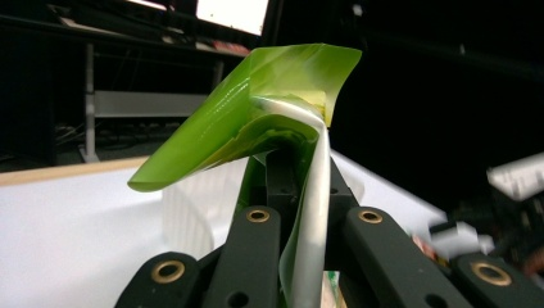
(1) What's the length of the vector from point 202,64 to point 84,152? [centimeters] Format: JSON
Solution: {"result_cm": 88.6}
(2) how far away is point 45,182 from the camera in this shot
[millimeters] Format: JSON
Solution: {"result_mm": 351}
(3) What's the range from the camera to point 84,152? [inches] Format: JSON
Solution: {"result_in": 61.7}
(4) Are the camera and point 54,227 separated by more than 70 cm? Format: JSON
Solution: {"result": false}
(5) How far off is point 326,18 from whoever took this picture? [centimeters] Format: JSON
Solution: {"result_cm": 151.7}
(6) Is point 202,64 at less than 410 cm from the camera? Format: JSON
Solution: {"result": true}
